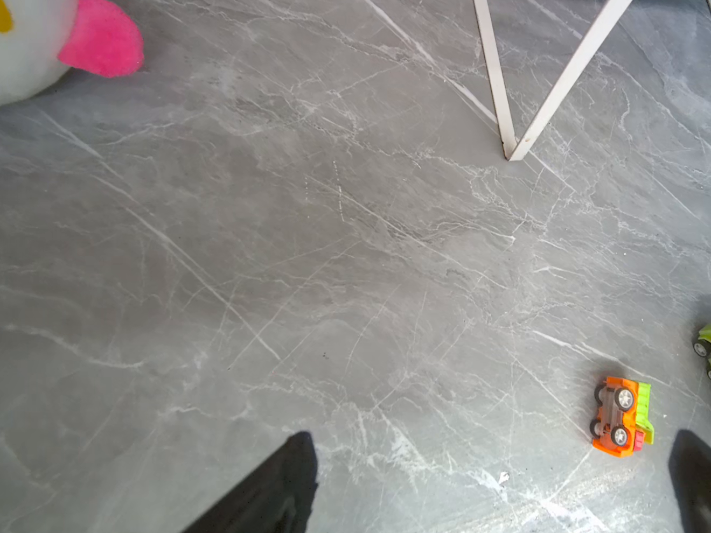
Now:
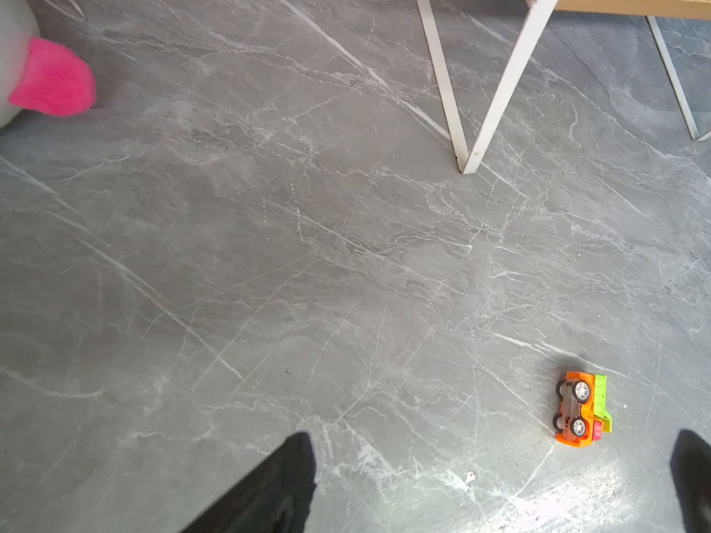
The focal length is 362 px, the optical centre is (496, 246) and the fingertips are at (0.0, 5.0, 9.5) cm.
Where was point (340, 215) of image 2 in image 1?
[382, 197]
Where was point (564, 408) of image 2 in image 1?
[604, 414]
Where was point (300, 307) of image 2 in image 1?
[339, 290]
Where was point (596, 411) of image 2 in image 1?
[638, 420]
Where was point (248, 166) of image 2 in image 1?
[291, 139]
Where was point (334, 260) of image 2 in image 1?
[375, 244]
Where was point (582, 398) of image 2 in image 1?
[625, 406]
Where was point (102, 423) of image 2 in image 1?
[142, 395]
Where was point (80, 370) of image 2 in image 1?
[122, 340]
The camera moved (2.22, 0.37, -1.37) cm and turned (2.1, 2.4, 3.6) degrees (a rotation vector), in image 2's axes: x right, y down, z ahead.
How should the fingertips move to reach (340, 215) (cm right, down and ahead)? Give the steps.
In image 1: (382, 197)
Lens distortion: small
Corrected for the turn = (382, 197) rotated by (-2.1, -2.4, -3.6) degrees = (363, 218)
Shift in x = 363 - 340 = 23 px
Pixels from centre = 363 - 496 = -133 px
Depth = (focal length × move right - pixels from centre × move ahead) / shift = (362 × 2.22 - (-133) × (-1.37)) / 23 = (803.64 - 182.21) / 23 = 621.43 / 23 = 27.0 cm
Right of the camera = (x - centre x) × depth / focal length = (340 - 496) × 27.0 / 362 = -11.6 cm
Down from the camera = (y - centre y) × depth / focal length = (215 - 246) × 27.0 / 362 = -2.3 cm
Offset = (right, down, depth) - fingertips = (-11.6, -2.3, 27.0) - (0.0, 5.0, 9.5) = (-11.6, -7.3, 17.5) cm
Between the fingers? no
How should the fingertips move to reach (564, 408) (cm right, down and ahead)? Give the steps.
In image 1: (604, 414)
Lens distortion: small
Corrected for the turn = (604, 414) rotated by (-2.1, -2.4, -3.6) degrees = (600, 421)
Shift in x = 600 - 564 = 36 px
Pixels from centre = 600 - 496 = 104 px
Depth = (focal length × move right - pixels from centre × move ahead) / shift = (362 × 2.22 - 104 × (-1.37)) / 36 = (803.64 - (-142.48)) / 36 = 946.12 / 36 = 26.3 cm
Right of the camera ≈ 4.9 cm
Down from the camera ≈ 11.0 cm
Offset = (right, down, depth) - fingertips = (4.9, 11.0, 26.3) - (0.0, 5.0, 9.5) = (4.9, 6.0, 16.8) cm
Between the fingers? no
